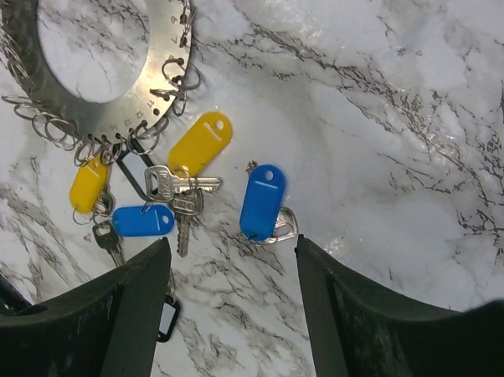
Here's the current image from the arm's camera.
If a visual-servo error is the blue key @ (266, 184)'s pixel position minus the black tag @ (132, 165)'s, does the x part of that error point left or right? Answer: right
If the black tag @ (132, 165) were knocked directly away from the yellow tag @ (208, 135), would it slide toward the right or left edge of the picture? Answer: left
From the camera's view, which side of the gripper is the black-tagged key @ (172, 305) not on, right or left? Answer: right
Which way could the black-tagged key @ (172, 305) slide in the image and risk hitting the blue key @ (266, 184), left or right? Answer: right
